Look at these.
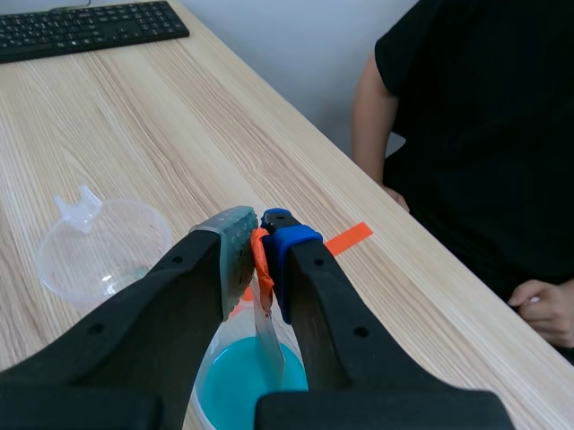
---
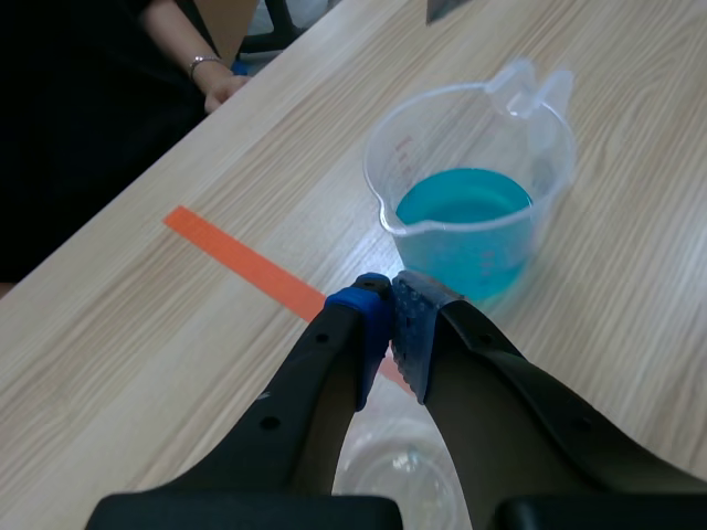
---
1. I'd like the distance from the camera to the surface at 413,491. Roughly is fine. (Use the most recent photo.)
21 cm.
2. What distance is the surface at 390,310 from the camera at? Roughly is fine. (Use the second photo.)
12 cm.
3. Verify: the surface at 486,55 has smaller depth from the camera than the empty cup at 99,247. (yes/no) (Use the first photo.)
No.
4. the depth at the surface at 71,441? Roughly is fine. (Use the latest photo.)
26 cm.
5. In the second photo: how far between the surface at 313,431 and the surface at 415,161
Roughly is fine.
21 cm.
